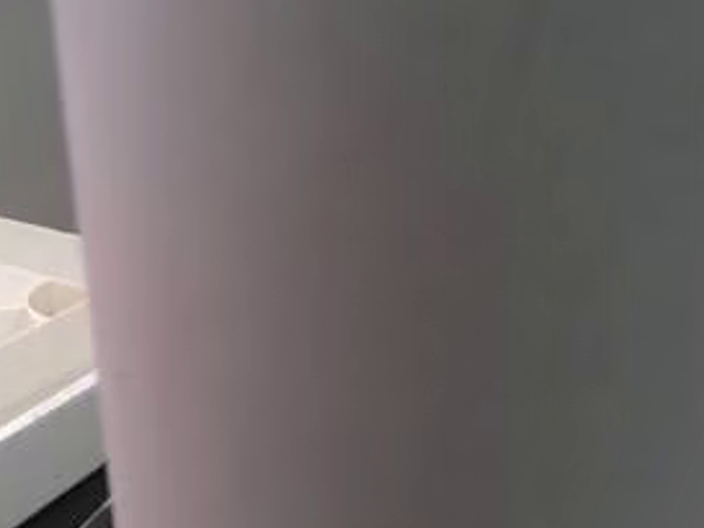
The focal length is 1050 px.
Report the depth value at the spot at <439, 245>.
4.8 cm.
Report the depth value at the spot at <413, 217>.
4.8 cm.
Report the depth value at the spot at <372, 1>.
4.6 cm.
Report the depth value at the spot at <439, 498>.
5.1 cm.
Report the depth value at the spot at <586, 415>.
4.9 cm.
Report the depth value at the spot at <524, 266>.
4.7 cm.
